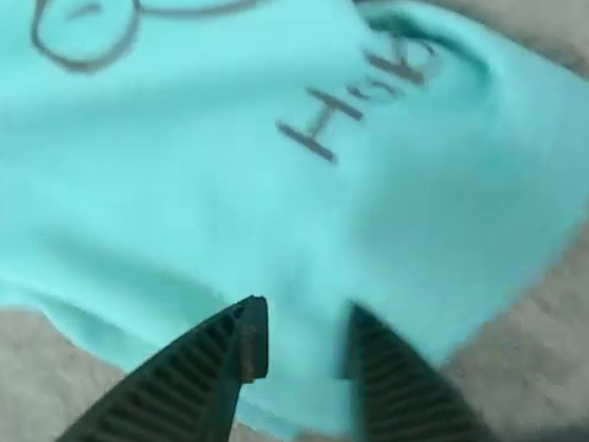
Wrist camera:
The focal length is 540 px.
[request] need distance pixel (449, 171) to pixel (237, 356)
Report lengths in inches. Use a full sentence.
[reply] The distance of pixel (449, 171) from pixel (237, 356) is about 2.8 inches.
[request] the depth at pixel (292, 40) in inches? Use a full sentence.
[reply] The camera sees pixel (292, 40) at a depth of 5.4 inches.
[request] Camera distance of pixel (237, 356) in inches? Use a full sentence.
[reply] The camera's distance to pixel (237, 356) comes out to 4.5 inches.
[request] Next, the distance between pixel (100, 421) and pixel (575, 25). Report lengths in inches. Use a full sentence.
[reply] In the real scene, pixel (100, 421) and pixel (575, 25) are separated by 6.1 inches, point to point.
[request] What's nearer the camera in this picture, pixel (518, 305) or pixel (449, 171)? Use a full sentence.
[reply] Depth-wise, of pixel (518, 305) and pixel (449, 171), the nearer is pixel (449, 171).
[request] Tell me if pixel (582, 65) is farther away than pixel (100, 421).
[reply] yes
